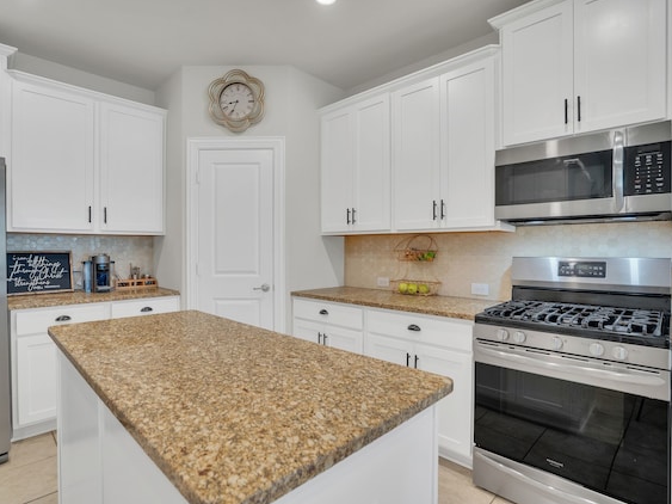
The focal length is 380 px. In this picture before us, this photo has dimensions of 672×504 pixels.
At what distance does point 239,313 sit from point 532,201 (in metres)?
2.29

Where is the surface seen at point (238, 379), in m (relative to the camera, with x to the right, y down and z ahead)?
(-0.25, 0.33, 0.96)

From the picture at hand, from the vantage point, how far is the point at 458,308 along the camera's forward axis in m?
2.27

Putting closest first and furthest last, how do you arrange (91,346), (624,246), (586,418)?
(91,346) < (586,418) < (624,246)

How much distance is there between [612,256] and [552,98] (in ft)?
3.09

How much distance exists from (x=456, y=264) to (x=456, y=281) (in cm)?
12

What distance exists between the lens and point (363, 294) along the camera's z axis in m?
2.99

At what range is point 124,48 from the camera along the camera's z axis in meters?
2.80

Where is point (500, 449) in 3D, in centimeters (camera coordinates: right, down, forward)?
(86, 103, 196)

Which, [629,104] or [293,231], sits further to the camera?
[293,231]

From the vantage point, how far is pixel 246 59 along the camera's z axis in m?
3.02

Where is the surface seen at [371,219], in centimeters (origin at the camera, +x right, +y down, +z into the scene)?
(28, -25, 292)

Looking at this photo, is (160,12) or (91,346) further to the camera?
(160,12)

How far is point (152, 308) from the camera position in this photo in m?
3.00

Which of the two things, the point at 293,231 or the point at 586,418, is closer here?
the point at 586,418

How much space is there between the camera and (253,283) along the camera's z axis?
3.12 m

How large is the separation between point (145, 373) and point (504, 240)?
229 centimetres

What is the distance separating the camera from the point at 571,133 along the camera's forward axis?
6.53ft

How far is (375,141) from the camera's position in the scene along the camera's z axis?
2.89 m

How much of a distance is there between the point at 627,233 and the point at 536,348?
893mm

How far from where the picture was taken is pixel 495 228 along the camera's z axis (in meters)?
2.29

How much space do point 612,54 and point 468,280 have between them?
1.51 meters

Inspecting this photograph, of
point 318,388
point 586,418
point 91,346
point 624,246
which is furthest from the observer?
point 624,246
